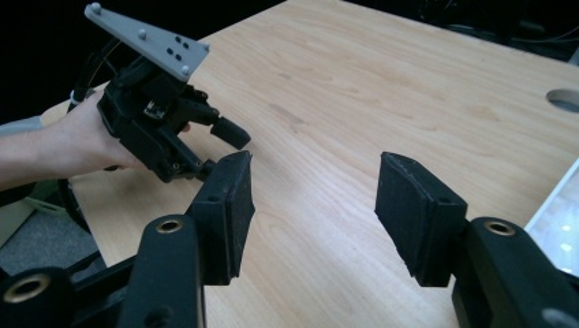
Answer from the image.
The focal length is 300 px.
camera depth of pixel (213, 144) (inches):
15
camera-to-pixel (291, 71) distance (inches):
18
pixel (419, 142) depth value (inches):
13
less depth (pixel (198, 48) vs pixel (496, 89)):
pixel (198, 48)
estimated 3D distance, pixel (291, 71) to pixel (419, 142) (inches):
9
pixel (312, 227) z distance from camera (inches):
11
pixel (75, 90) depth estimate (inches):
11
